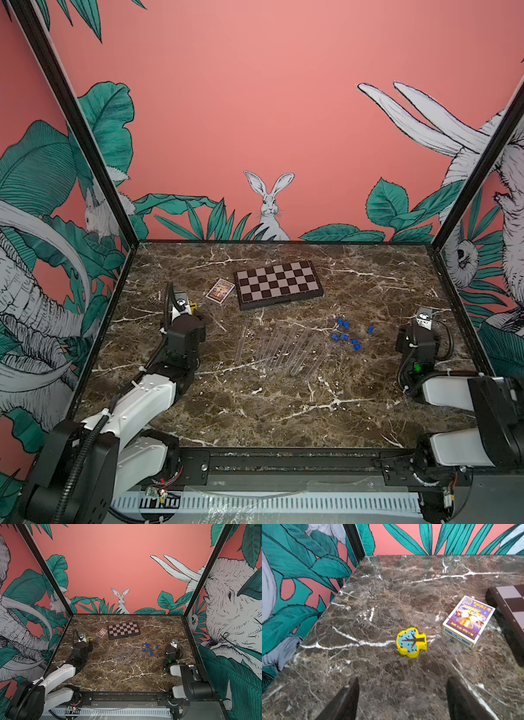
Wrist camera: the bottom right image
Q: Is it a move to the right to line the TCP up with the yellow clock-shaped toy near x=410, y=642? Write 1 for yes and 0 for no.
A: 1
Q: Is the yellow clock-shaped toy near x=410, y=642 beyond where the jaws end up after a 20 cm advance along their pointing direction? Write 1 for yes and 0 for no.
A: 0
